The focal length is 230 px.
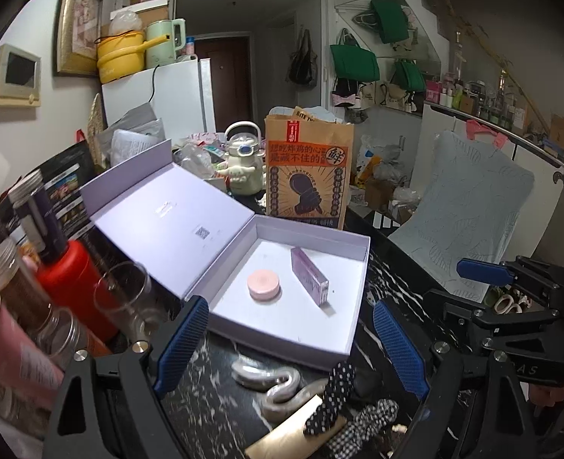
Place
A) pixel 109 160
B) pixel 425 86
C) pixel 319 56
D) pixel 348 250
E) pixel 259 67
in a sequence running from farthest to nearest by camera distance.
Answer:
pixel 259 67
pixel 425 86
pixel 319 56
pixel 109 160
pixel 348 250

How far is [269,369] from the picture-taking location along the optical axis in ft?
0.842

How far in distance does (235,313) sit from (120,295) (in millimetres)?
176

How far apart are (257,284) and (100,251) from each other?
0.960 feet

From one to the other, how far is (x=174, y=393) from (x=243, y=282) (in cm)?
21.1

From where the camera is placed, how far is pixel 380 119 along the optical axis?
2067 millimetres

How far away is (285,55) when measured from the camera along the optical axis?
7.200 feet

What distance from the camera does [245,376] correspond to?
0.218 meters

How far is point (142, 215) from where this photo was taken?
335 millimetres

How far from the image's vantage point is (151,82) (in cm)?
73.0

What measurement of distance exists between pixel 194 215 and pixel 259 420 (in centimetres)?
32.4

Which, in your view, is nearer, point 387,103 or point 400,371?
point 400,371

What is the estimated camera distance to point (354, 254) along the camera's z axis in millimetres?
405

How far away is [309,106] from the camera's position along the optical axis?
209.8cm

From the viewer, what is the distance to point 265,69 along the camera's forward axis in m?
2.756

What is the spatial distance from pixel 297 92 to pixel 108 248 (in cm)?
248.4

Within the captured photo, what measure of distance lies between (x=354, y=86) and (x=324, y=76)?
27.4 cm

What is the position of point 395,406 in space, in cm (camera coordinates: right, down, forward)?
(12.3, 19.2, 17.6)

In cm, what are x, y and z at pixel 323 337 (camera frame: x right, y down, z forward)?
(5.6, 14.6, 29.0)

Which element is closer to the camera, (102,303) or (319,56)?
(102,303)

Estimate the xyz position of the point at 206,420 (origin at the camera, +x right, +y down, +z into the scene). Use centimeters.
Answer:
(-9.2, 22.4, 19.5)

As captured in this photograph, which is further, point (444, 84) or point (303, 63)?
point (303, 63)

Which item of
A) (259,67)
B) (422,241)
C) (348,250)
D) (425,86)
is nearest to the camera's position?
(348,250)
